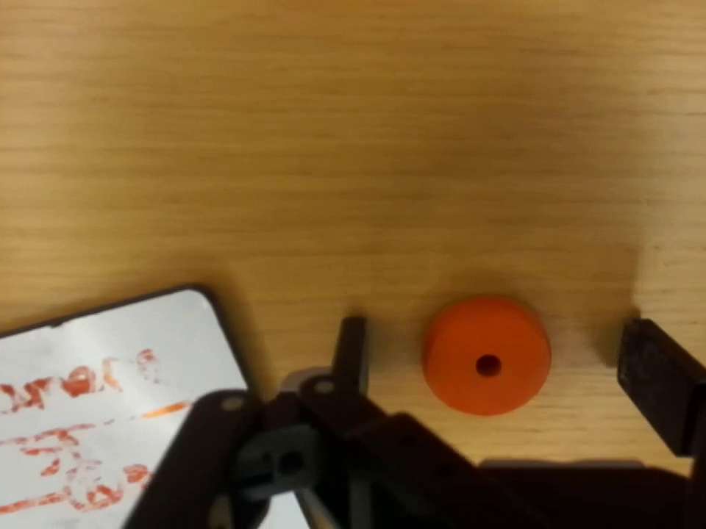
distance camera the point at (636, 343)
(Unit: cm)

14.6

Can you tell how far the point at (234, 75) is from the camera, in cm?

14.0

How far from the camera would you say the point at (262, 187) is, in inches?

5.9

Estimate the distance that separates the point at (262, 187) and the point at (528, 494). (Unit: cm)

10.1

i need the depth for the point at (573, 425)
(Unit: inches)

6.7

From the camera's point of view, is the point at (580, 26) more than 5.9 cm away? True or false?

True

